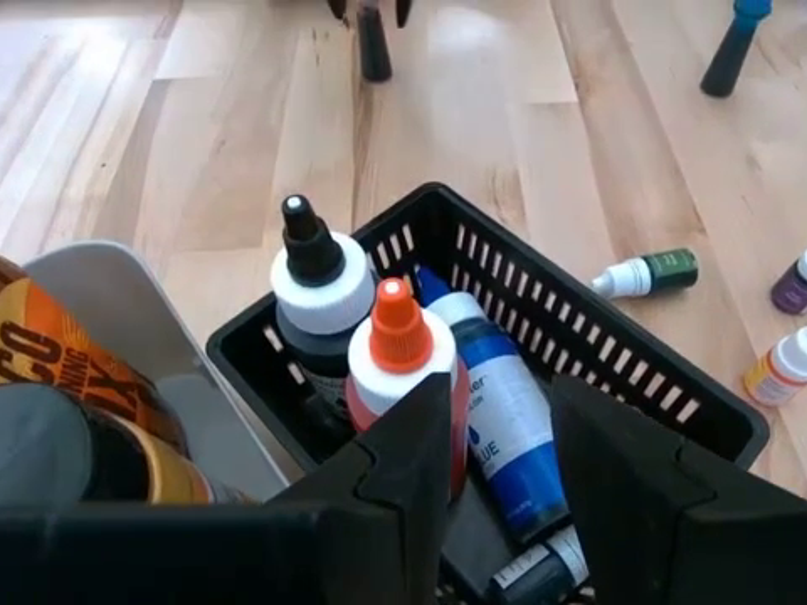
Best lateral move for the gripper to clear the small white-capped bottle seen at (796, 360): left.
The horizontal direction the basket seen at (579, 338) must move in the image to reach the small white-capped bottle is right.
